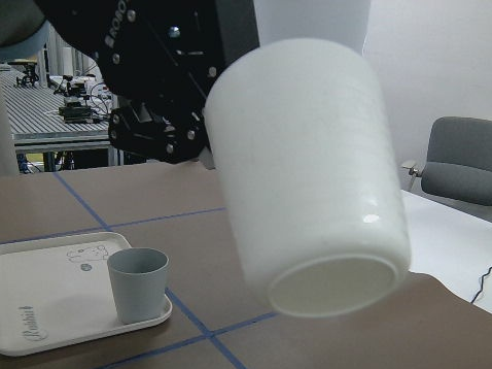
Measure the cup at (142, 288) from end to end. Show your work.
Real size ~ 9.5 cm
Edge pixels: (135, 249), (148, 319)
Size in pixels = sqrt((148 - 135)**2 + (319 - 249)**2) = 71 px
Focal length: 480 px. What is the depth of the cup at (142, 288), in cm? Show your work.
Distance from the camera = focal length * real size / size in pixels = 480 * 9.5 / 71 = 64.2 cm
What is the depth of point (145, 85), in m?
0.28
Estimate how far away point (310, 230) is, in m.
0.18
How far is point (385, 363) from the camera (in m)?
0.59
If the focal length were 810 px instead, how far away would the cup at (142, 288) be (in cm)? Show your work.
Distance from the camera = focal length * real size / size in pixels = 810 * 9.5 / 71 = 108.4 cm
